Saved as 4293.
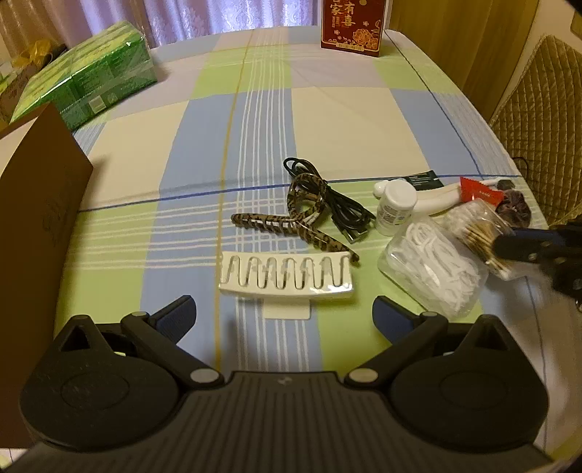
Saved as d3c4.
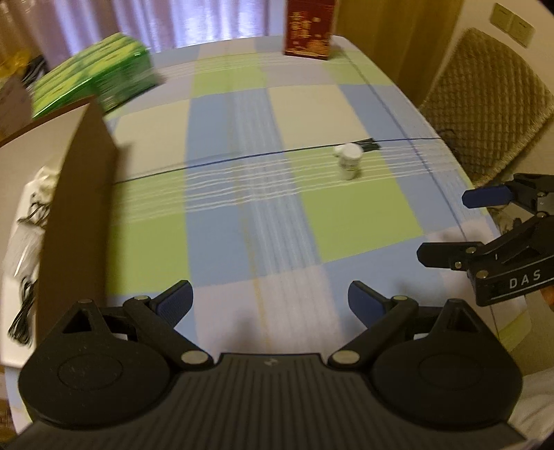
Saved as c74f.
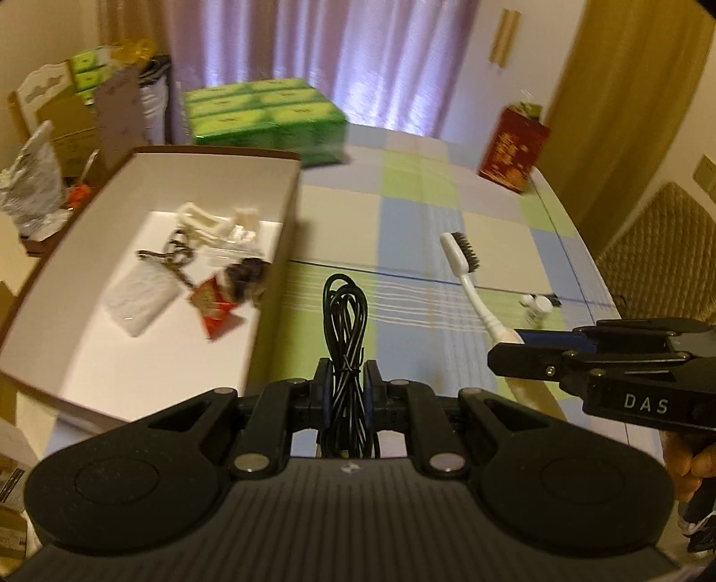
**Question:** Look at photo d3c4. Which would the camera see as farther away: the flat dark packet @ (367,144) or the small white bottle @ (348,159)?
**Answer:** flat dark packet

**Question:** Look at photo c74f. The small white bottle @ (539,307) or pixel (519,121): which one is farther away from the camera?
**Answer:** pixel (519,121)

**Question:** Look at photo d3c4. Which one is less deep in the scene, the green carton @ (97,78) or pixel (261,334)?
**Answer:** pixel (261,334)

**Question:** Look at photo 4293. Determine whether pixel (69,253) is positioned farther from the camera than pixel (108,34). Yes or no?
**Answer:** No

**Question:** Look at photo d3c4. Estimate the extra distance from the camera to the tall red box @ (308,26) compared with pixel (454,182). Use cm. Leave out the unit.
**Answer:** 9.2

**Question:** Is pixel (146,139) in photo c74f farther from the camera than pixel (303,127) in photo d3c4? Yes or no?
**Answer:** Yes

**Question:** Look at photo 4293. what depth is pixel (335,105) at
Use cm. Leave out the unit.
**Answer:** 31.7

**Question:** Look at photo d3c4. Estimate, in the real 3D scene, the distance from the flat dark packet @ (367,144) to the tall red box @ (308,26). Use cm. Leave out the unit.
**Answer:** 31.9

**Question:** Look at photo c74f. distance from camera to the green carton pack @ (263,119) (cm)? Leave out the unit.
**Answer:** 48.3

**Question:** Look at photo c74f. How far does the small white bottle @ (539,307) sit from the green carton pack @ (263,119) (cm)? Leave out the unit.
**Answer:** 49.8

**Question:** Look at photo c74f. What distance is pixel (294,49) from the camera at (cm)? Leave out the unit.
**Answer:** 121.3

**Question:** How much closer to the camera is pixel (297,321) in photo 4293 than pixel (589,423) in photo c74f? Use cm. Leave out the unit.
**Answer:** 13.0

